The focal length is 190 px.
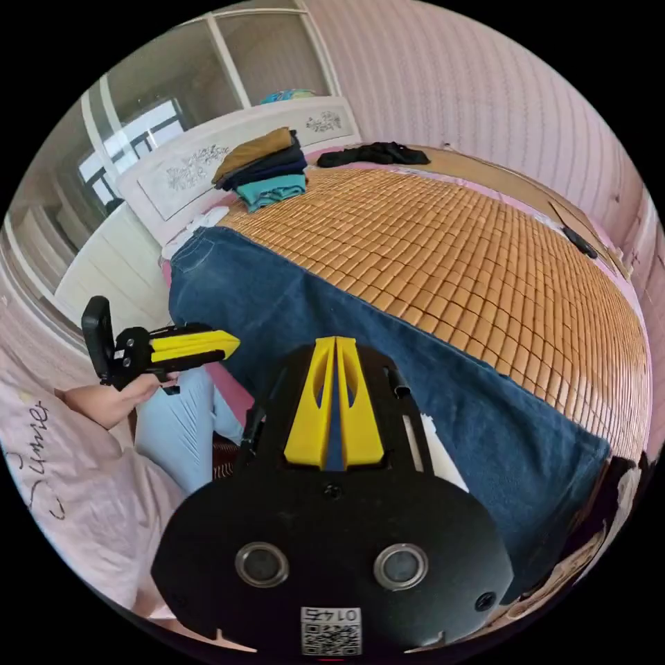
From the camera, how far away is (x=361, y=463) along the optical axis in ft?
0.186

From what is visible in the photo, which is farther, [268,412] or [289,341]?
[289,341]

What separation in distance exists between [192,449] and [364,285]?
0.496 meters

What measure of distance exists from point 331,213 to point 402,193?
0.250 m

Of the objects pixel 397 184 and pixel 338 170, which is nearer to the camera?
pixel 397 184

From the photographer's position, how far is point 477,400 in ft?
0.581

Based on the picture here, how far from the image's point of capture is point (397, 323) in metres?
0.245

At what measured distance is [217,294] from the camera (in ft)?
1.128

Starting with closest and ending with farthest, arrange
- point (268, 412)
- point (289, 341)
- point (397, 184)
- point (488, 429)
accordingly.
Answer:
point (268, 412)
point (488, 429)
point (289, 341)
point (397, 184)

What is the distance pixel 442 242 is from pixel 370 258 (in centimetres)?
16.7

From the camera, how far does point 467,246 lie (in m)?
0.329

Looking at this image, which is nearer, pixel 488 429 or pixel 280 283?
pixel 488 429

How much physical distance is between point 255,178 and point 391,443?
0.858 m

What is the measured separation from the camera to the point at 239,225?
578 mm

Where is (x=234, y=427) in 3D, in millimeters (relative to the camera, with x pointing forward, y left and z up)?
(491, 295, -257)

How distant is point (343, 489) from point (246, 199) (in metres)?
0.849

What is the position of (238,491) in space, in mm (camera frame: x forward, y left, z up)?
(42, 28, -43)

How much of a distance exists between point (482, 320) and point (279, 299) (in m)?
0.320

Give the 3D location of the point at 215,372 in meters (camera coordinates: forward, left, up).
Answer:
(0.289, 0.201, -0.055)

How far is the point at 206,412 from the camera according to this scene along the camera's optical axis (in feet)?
1.270

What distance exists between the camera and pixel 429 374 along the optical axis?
208mm

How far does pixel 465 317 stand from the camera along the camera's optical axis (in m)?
0.247

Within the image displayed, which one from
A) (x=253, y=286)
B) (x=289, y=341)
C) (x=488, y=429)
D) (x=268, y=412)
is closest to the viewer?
(x=268, y=412)
